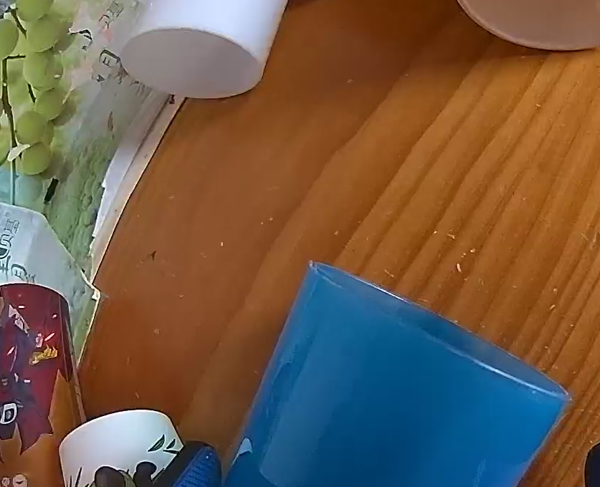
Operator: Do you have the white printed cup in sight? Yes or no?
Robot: Yes
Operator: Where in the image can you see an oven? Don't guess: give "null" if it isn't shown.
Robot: null
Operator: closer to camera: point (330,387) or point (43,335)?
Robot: point (330,387)
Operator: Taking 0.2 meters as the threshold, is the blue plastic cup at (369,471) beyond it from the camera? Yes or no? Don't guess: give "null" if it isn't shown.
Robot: No
